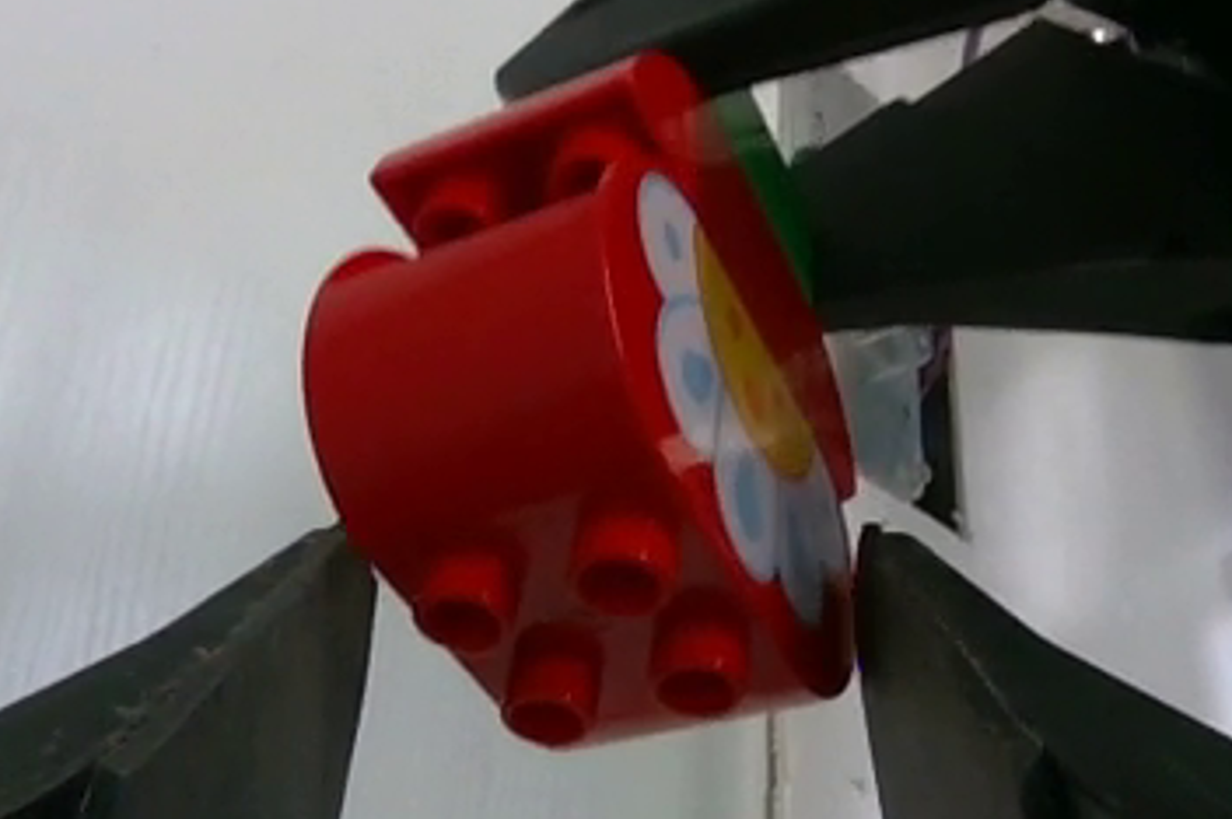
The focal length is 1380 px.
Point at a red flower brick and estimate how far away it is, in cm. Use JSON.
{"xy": [551, 425], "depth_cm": 11.6}
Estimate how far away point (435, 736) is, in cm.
35.6
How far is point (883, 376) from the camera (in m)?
0.578
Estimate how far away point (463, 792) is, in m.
0.357
